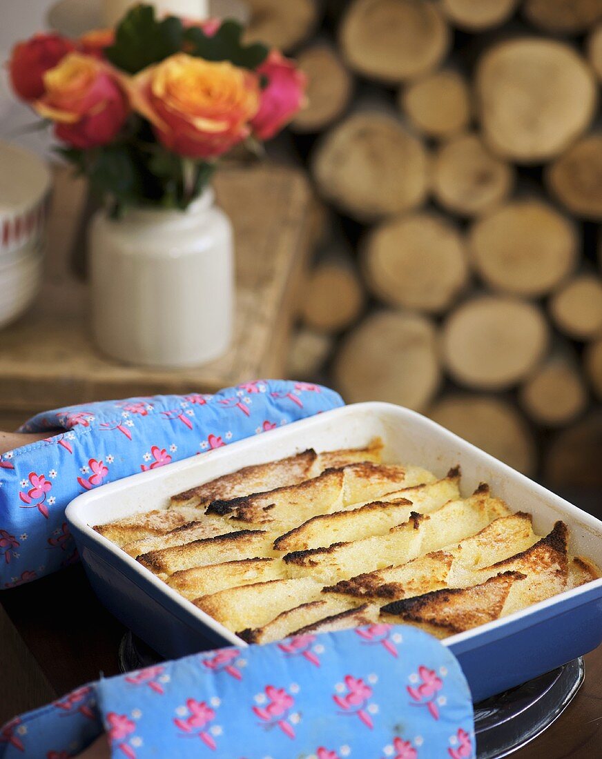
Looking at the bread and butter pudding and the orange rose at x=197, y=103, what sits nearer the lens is the bread and butter pudding.
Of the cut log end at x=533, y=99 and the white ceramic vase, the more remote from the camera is the cut log end.
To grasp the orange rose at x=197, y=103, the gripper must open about 0.096m.
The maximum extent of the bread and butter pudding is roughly 0.265m.
